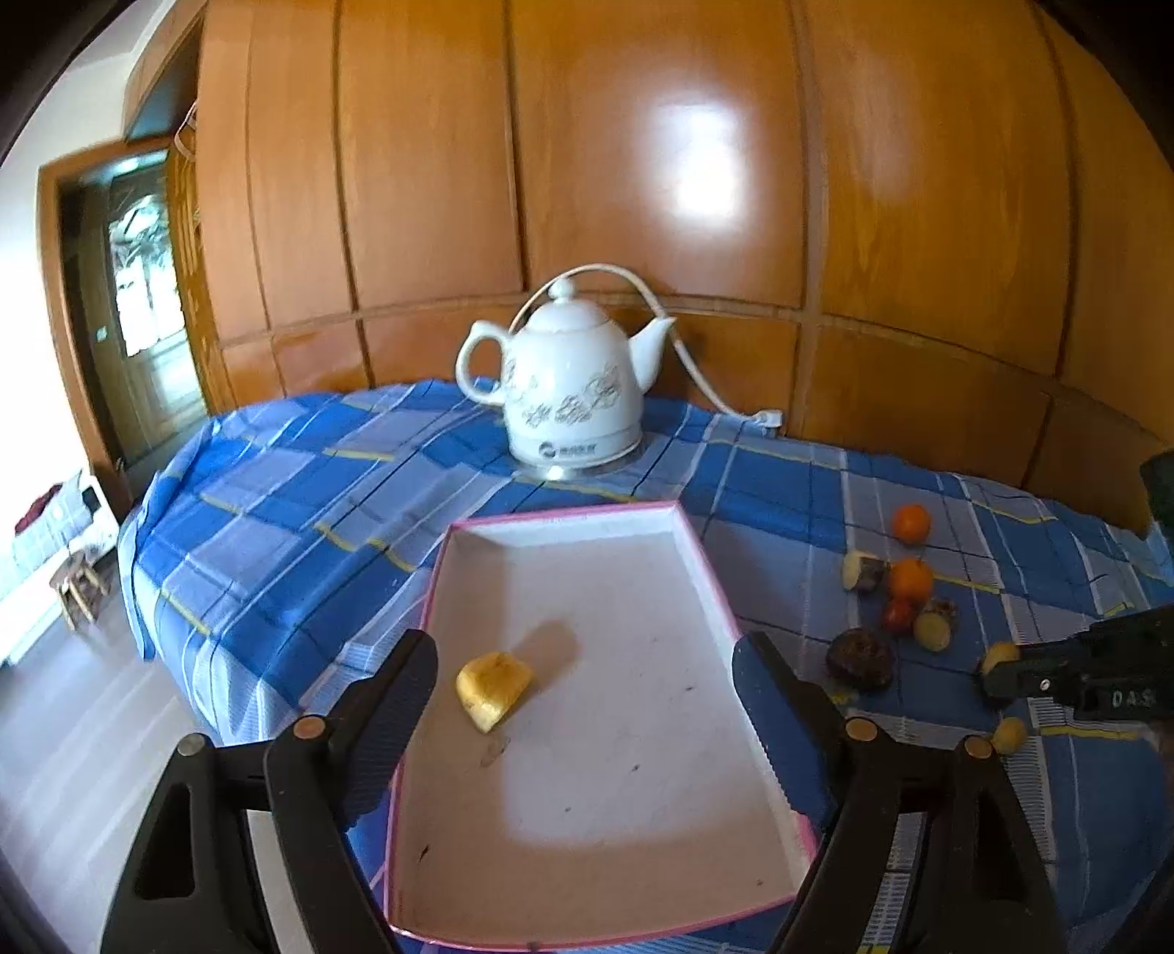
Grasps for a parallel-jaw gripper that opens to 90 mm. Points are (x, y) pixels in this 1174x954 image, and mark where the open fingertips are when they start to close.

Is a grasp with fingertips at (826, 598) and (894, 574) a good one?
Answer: No

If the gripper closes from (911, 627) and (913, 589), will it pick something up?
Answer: No

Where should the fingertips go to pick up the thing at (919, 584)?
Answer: [[868, 603], [959, 647]]

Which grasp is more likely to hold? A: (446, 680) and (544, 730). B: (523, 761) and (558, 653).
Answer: A

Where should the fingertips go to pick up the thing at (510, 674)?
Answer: [[451, 669], [551, 730]]

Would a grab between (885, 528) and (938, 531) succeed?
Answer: Yes

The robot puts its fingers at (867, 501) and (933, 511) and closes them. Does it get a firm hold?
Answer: No

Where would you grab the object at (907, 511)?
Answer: [[879, 525], [941, 531]]

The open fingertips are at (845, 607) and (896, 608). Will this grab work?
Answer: No

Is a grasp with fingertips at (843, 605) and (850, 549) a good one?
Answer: Yes

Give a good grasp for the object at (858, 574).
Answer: [[837, 583], [886, 583]]

